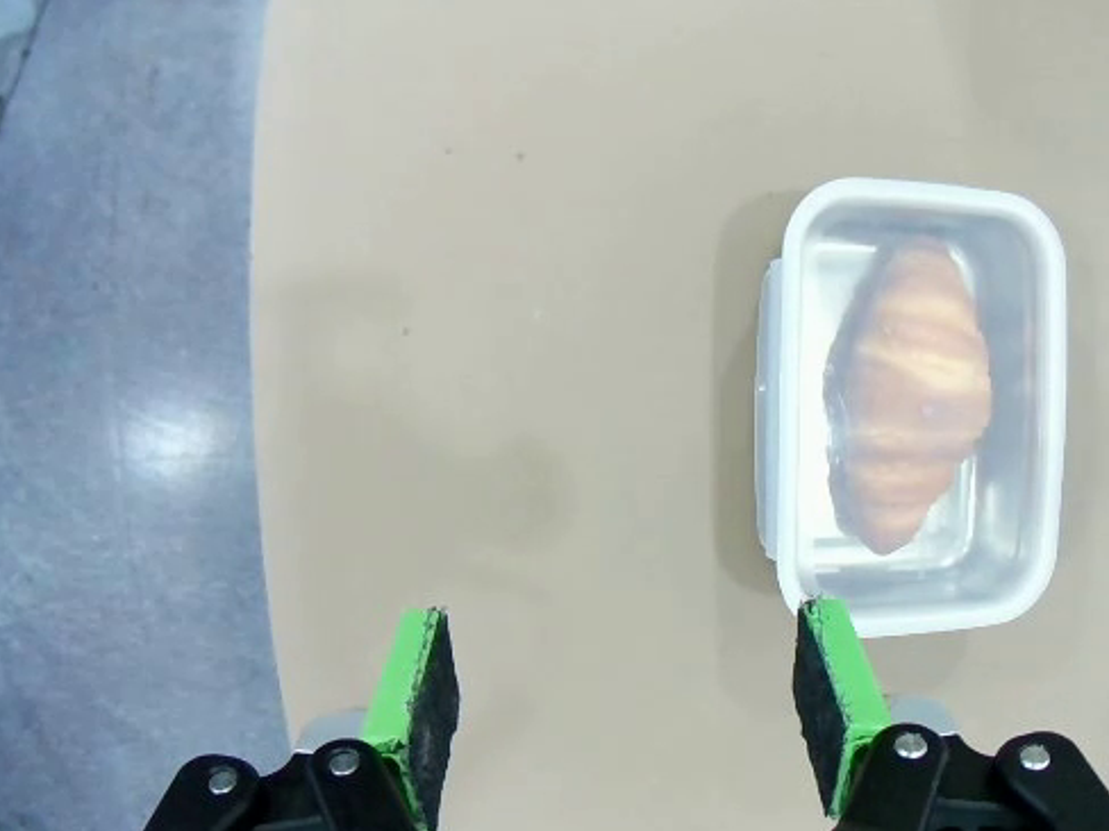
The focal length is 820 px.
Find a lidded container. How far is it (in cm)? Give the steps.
Position in the image: (919, 405)
Edges: (910, 182), (910, 632)
Apparent size = 632 - 182 = 450 px
Actual size ≈ 20.8 cm
Distance from the camera = focal length × actual size / apparent size = 820 × 20.8 / 450 = 37.9 cm
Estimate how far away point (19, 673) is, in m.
1.132
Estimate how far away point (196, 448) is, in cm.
115.7
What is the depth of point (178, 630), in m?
1.171
